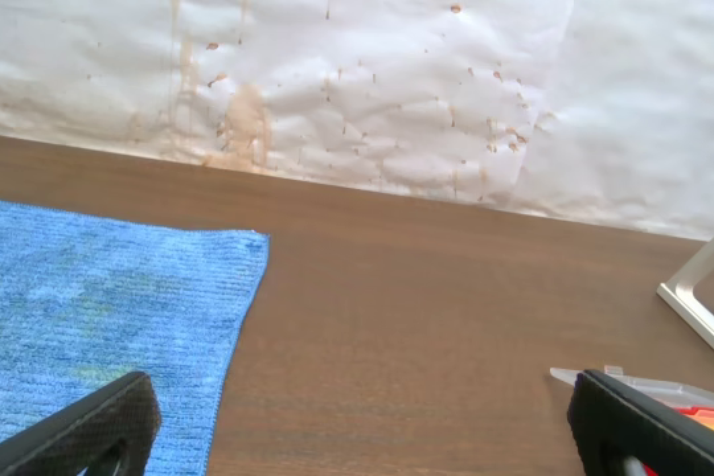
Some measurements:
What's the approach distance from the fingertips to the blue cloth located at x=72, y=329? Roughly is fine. 6 inches.
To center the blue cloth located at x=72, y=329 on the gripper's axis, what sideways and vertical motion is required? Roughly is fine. Move the gripper 8 inches left and 5 inches down.
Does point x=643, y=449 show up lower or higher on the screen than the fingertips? Point x=643, y=449 is lower in the photo.
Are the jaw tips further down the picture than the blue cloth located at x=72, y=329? Yes.
